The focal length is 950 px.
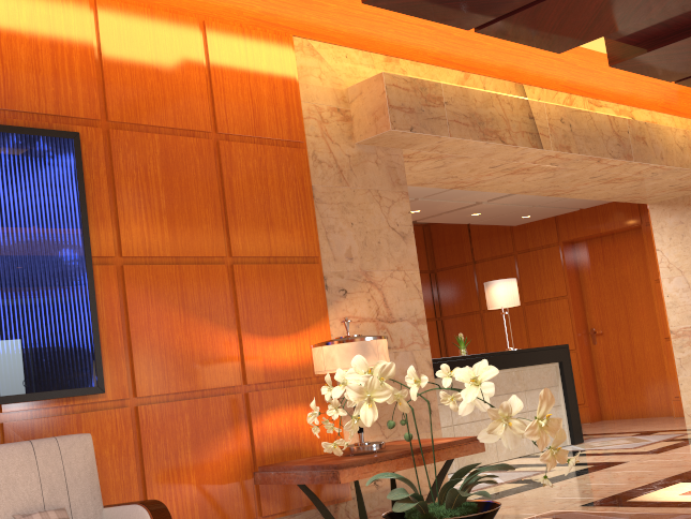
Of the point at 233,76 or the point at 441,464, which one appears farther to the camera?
the point at 441,464

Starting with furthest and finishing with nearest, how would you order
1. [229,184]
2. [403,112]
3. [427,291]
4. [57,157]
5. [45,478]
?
[427,291] > [403,112] > [229,184] > [57,157] > [45,478]

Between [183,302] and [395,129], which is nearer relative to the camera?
[183,302]

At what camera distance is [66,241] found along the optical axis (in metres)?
5.04

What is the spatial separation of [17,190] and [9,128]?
0.33 m

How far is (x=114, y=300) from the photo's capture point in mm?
5239

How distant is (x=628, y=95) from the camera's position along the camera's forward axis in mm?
10048

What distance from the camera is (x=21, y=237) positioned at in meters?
4.85

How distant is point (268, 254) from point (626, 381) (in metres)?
9.30

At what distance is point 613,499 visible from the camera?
22.1ft

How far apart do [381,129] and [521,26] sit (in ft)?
3.83

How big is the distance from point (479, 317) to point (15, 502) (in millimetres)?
11687

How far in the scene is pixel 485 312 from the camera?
50.3 ft

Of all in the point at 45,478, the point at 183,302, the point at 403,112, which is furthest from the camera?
the point at 403,112

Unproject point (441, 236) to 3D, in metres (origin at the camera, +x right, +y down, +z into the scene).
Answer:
(1.59, -0.38, 15.93)

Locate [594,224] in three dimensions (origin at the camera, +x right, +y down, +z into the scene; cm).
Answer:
(357, -50, 1399)

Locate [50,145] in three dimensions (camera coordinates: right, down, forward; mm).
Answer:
(-1602, -621, 5076)

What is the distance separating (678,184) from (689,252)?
3.82ft

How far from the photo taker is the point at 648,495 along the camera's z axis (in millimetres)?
6712

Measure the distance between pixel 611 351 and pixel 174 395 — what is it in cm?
1005

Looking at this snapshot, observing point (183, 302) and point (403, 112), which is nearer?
point (183, 302)

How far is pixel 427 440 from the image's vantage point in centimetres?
606

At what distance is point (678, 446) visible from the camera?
9.61 m
